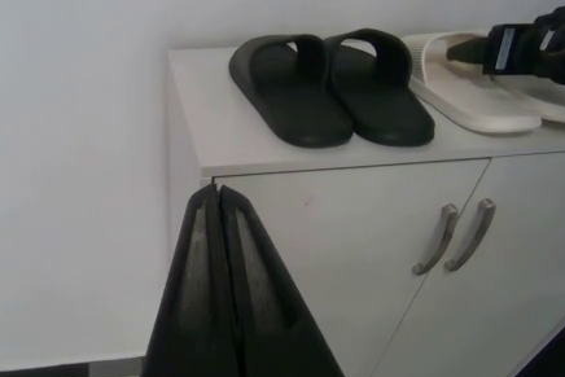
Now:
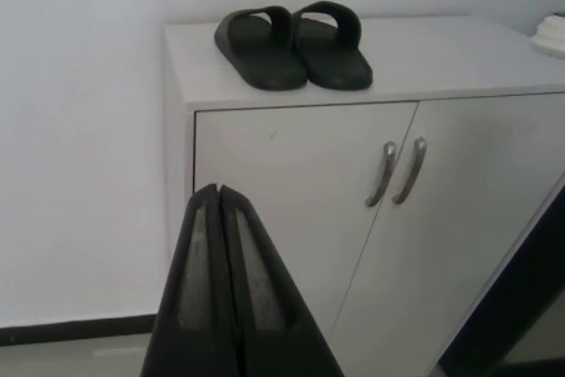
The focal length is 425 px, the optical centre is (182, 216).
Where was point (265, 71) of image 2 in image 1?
[299, 124]
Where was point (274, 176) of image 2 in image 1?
[305, 247]
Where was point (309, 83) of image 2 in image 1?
[354, 137]
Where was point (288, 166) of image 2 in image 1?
[324, 235]
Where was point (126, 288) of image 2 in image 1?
[123, 330]
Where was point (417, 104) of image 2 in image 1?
[489, 161]
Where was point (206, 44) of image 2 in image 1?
[220, 77]
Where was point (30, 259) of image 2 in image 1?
[15, 303]
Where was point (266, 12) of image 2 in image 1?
[294, 41]
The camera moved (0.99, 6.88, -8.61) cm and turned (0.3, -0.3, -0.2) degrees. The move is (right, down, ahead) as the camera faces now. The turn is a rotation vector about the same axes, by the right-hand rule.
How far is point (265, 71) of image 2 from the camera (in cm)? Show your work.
Match in image 1: (299, 124)
Lens distortion: small
Corrected for the turn = (299, 124) rotated by (-0.3, 0.3, 0.2) degrees = (302, 127)
Shift in y = 127 - 71 = 56 px
Pixels from centre = 127 - 216 = -89 px
Depth = (focal length × move down - pixels from centre × move ahead) / shift = (425 × 6.88 - (-89) × (-8.61)) / 56 = (2924 - 766.29) / 56 = 2157.71 / 56 = 38.5 cm
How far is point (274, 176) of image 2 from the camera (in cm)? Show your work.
Match in image 1: (305, 247)
Lens distortion: small
Corrected for the turn = (305, 247) rotated by (-0.3, 0.3, 0.2) degrees = (307, 250)
Shift in y = 250 - 176 = 74 px
Pixels from centre = 250 - 216 = 34 px
Depth = (focal length × move down - pixels from centre × move ahead) / shift = (425 × 6.88 - 34 × (-8.61)) / 74 = (2924 - (-292.74)) / 74 = 3216.74 / 74 = 43.5 cm
